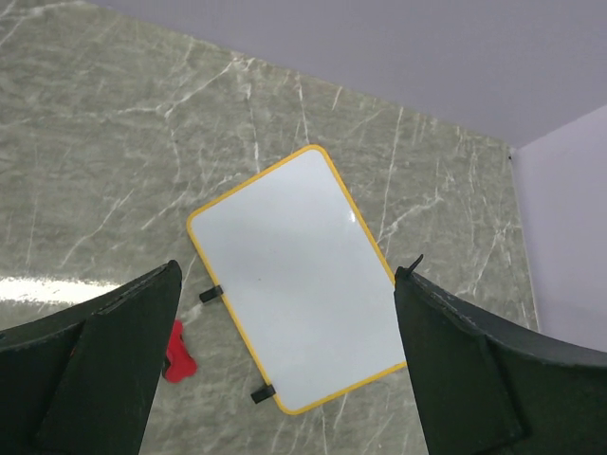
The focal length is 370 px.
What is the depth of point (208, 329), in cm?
49.6
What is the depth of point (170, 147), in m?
0.541
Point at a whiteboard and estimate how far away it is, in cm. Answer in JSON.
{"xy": [287, 245], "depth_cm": 47.7}
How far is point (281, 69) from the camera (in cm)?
66.8
